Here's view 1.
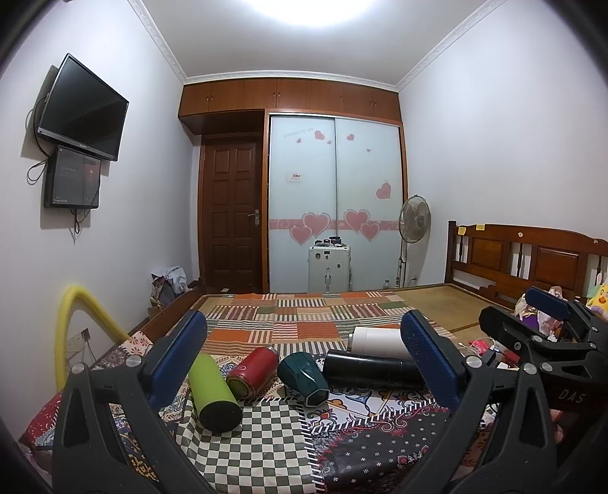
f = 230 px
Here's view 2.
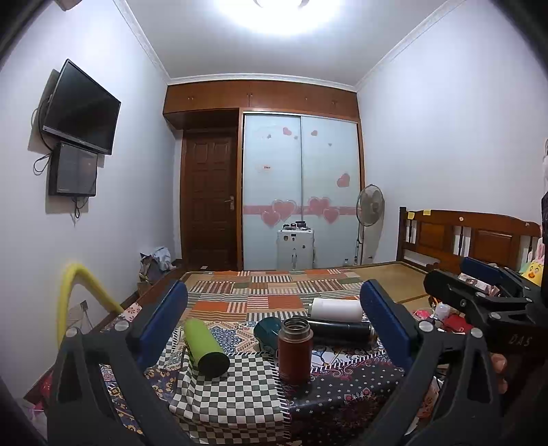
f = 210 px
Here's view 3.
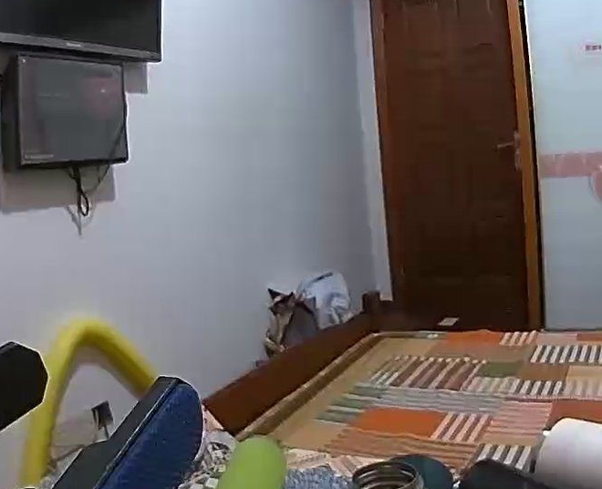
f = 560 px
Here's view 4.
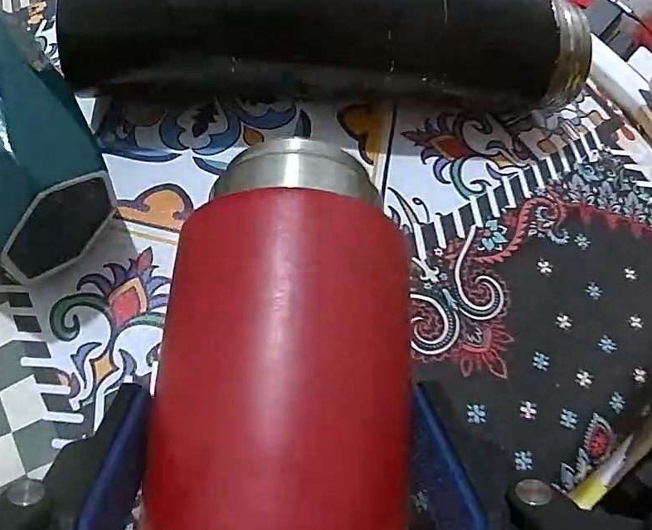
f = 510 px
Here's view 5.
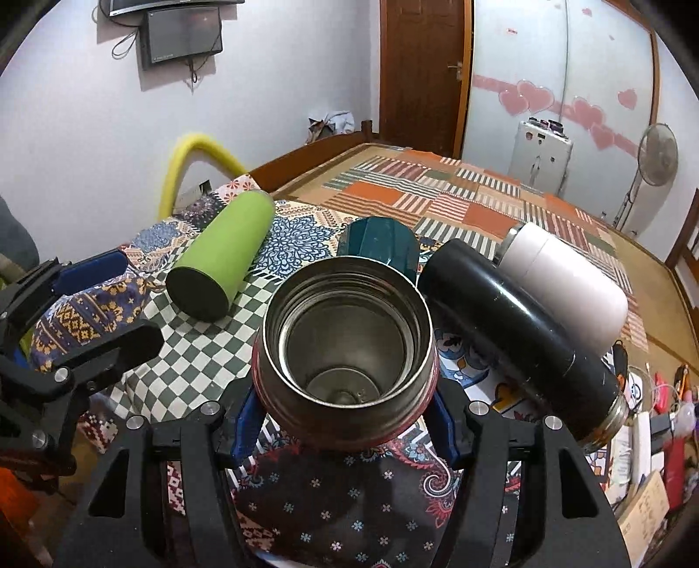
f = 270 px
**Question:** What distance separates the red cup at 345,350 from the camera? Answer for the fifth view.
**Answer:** Approx. 11.5 centimeters

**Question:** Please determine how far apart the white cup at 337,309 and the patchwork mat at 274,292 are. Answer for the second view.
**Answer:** Approx. 78.9 centimeters

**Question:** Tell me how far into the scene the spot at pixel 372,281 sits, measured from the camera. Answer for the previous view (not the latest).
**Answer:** Approx. 10.7 centimeters

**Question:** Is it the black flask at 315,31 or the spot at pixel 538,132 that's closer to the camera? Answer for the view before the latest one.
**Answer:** The black flask at 315,31

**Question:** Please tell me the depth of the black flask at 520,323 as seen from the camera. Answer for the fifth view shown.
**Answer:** Approx. 15.4 centimeters

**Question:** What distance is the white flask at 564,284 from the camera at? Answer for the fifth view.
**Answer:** Approx. 16.2 centimeters

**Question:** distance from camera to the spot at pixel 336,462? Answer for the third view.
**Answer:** Approx. 62.5 centimeters

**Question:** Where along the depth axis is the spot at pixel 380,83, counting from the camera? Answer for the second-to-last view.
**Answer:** Approx. 18.4 centimeters

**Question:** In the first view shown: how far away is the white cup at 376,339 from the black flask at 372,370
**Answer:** Approx. 7.6 centimeters

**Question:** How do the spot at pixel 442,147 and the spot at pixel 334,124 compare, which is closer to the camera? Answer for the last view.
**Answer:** The spot at pixel 334,124

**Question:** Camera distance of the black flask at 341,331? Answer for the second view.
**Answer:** Approx. 40.3 centimeters

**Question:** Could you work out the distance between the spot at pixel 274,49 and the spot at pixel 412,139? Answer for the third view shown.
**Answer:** Approx. 103.7 centimeters

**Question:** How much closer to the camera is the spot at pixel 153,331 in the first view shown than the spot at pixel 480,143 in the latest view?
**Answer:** 88.1 centimeters

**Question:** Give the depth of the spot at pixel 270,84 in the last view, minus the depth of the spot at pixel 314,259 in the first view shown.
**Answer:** -76.9 centimeters

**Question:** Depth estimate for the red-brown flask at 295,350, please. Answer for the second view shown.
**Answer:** Approx. 29.5 centimeters

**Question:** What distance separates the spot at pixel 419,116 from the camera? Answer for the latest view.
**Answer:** Approx. 219.3 centimeters

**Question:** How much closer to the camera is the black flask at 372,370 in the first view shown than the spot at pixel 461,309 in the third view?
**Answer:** 271.4 centimeters

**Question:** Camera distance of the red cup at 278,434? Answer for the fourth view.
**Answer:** Approx. 8.7 centimeters

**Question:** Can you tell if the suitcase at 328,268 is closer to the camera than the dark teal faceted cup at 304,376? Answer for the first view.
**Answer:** Nope

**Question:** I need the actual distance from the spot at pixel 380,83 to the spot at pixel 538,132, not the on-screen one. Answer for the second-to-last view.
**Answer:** Approx. 8.6 centimeters

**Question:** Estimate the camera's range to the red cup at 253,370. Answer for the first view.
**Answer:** Approx. 35.4 centimeters

